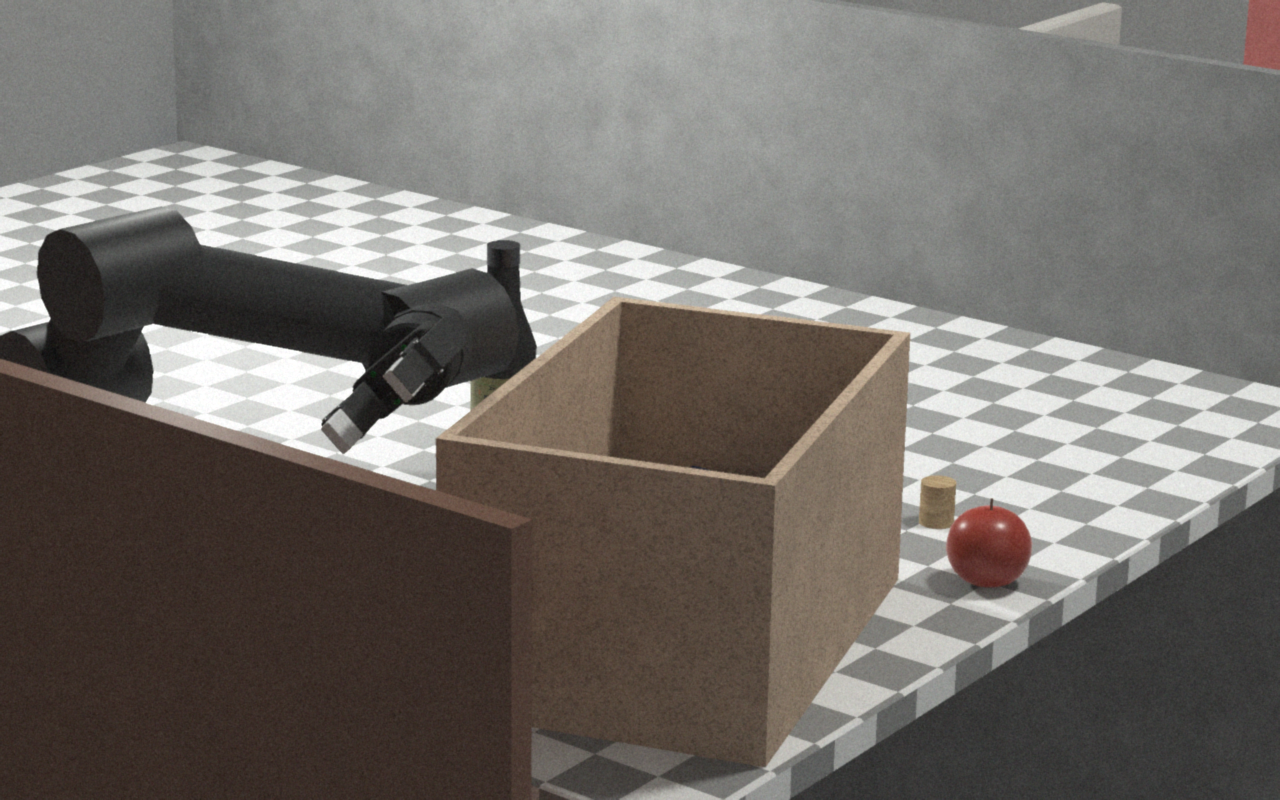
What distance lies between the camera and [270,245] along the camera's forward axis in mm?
3353

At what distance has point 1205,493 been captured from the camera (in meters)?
2.635

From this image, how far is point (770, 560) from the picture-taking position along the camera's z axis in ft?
6.689

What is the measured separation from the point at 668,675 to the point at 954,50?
1.161m

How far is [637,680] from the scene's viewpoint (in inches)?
82.90

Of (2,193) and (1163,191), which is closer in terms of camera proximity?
(1163,191)

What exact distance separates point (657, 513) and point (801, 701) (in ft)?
0.700

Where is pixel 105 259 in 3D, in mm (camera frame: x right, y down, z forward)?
(-427, -112, 2290)

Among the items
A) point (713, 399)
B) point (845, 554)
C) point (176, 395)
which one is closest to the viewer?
point (845, 554)

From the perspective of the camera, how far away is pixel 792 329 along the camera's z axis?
238.1 centimetres

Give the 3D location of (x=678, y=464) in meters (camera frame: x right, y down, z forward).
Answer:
(0.033, 0.055, 2.455)

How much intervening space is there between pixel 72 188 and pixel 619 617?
1692 millimetres

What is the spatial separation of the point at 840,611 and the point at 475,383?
0.476 metres

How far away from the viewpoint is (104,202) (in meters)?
3.519

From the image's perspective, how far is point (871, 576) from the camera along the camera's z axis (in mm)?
2335

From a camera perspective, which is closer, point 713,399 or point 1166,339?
point 713,399

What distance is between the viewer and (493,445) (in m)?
2.088
